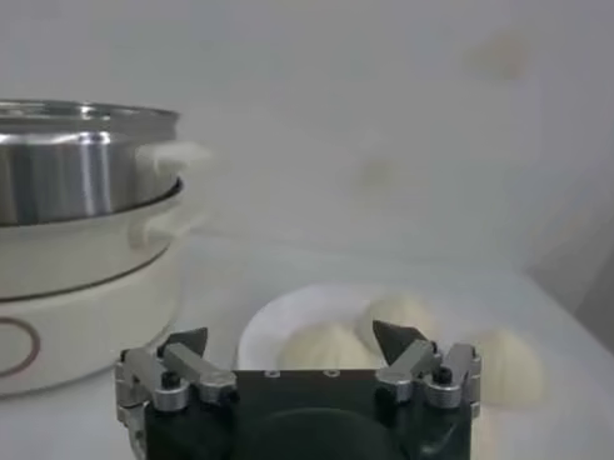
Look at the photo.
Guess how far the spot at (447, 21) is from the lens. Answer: It's roughly 603 mm from the lens.
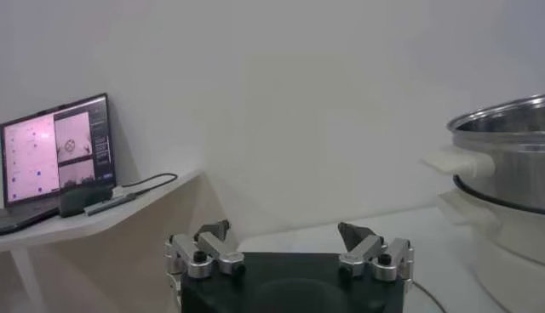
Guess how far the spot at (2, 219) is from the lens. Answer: It's roughly 555 mm from the lens.
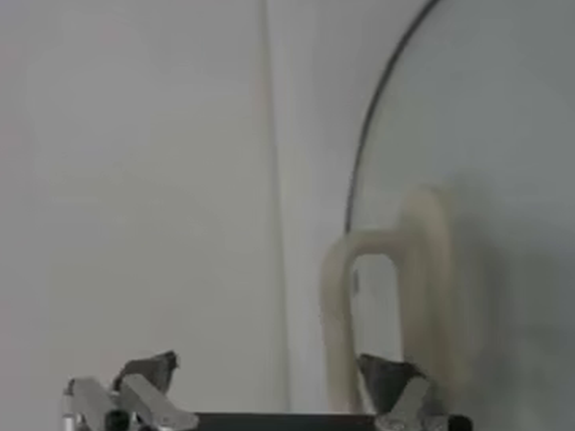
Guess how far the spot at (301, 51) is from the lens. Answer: It's roughly 405 mm from the lens.
